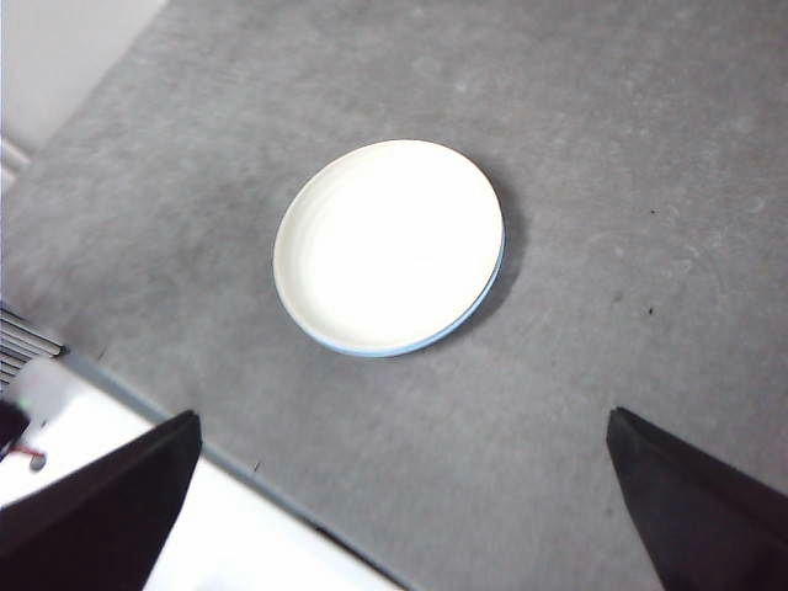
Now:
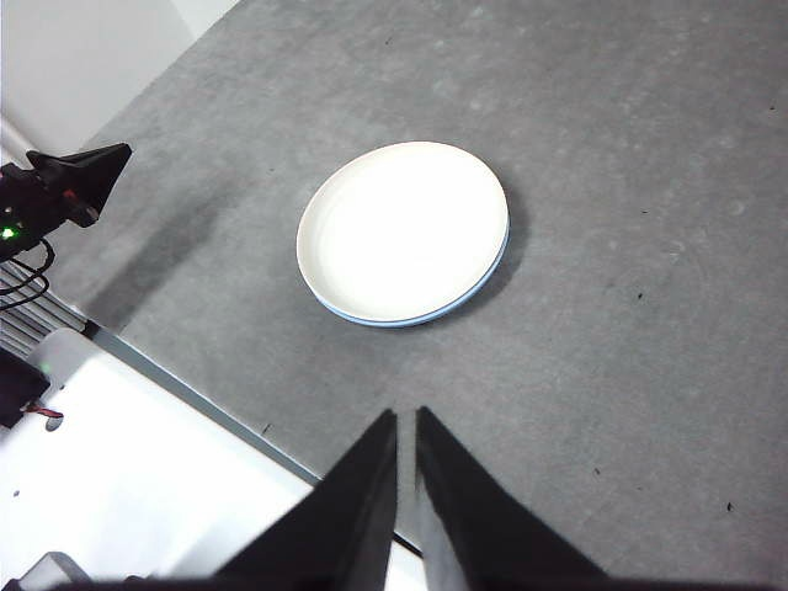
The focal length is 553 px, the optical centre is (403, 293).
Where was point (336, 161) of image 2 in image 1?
[313, 158]
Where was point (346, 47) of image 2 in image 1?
[316, 20]
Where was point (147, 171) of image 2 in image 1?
[111, 176]
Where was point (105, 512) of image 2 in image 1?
hidden
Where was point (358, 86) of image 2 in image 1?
[332, 68]
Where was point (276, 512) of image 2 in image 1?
[273, 562]
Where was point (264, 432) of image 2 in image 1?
[255, 471]
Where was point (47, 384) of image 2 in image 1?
[27, 421]
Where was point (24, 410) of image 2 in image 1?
[5, 450]
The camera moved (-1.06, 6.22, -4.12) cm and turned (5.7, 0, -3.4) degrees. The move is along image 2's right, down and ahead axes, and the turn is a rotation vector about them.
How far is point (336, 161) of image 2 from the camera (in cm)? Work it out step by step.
Same point in image 1: (313, 158)
Lens distortion: small
With the camera's turn undone = (313, 158) rotated by (-5.7, 0, 3.4) degrees = (321, 210)
Shift in y = 210 - 161 = 49 px
Pixels from centre = 210 - 293 = -83 px
Depth = (focal length * move down - pixels from centre * move ahead) / shift = (553 * 6.22 - (-83) * (-4.12)) / 49 = (3439.66 - 341.96) / 49 = 3097.7 / 49 = 63.2 cm
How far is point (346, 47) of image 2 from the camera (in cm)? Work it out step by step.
Same point in image 1: (316, 20)
Lens distortion: small
With the camera's turn undone = (316, 20) rotated by (-5.7, 0, 3.4) degrees = (334, 81)
Shift in y = 81 - 47 = 34 px
Pixels from centre = 81 - 293 = -212 px
Depth = (focal length * move down - pixels from centre * move ahead) / shift = (553 * 6.22 - (-212) * (-4.12)) / 34 = (3439.66 - 873.44) / 34 = 2566.22 / 34 = 75.5 cm
